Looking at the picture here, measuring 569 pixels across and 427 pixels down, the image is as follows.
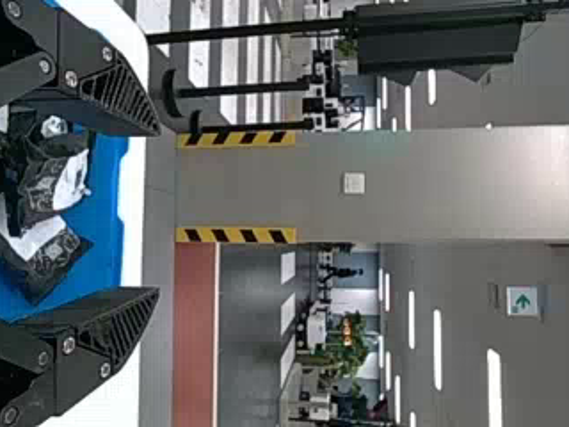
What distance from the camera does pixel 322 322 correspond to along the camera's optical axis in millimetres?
8918

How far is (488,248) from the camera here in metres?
4.184

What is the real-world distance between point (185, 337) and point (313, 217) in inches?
55.00

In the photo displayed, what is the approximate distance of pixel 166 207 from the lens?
2.387 meters

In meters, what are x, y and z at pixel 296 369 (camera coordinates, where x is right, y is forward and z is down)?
(0.242, 8.047, 3.262)

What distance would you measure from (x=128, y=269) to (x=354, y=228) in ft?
6.026

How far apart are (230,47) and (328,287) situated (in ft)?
37.324

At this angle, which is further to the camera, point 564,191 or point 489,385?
point 489,385

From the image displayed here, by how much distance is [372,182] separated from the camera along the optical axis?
91.87 inches

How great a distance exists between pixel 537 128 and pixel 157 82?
2.267 meters

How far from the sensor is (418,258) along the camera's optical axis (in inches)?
304.07

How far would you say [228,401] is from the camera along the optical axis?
3.753m

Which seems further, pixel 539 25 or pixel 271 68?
pixel 271 68

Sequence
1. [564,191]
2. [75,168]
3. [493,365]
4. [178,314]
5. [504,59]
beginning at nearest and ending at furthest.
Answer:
1. [75,168]
2. [504,59]
3. [564,191]
4. [178,314]
5. [493,365]

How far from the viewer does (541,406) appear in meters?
3.016

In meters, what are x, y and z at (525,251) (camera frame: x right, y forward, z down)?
(2.100, 3.311, 0.334)

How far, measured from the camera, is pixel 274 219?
2408 millimetres

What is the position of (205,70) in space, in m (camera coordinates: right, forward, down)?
(-0.632, 3.071, -1.147)

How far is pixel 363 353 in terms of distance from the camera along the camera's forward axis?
9307 millimetres

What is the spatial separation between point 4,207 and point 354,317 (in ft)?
35.393

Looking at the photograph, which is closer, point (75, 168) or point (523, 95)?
point (75, 168)

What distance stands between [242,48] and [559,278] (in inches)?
143.89

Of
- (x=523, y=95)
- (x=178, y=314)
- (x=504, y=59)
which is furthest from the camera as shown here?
(x=523, y=95)
